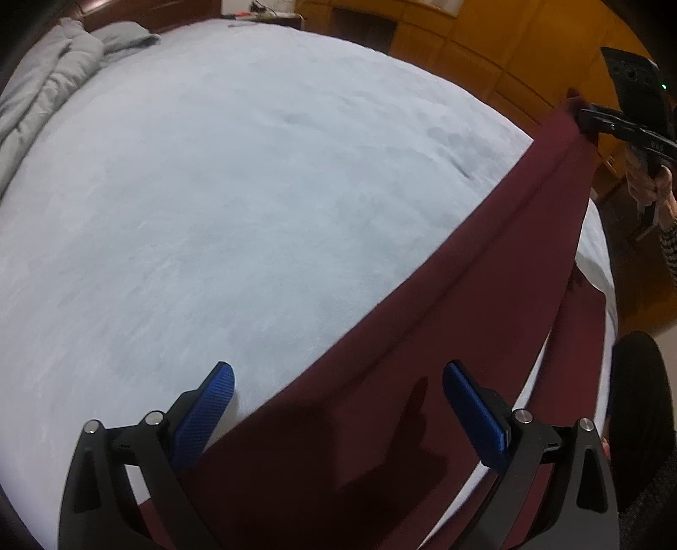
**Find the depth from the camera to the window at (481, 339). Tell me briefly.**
This photo doesn't show any window.

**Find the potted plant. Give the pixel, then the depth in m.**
This photo doesn't show any potted plant.

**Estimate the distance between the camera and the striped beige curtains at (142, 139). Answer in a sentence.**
I don't see any striped beige curtains in this image.

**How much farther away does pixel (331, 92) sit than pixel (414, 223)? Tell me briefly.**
Measured from the camera, pixel (331, 92) sits behind pixel (414, 223) by 0.100m.

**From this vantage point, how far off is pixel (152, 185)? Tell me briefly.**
Pixel (152, 185) is at a depth of 0.212m.

